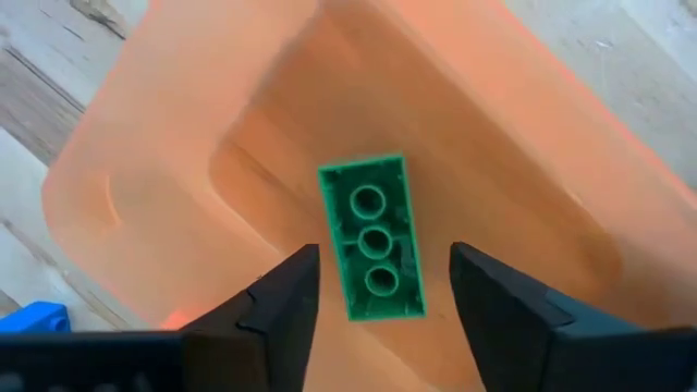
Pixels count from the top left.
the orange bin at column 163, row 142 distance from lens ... 0.163 m
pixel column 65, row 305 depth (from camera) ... 0.198 m
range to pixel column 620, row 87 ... 0.131 m
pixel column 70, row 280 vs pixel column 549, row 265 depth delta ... 0.042 m
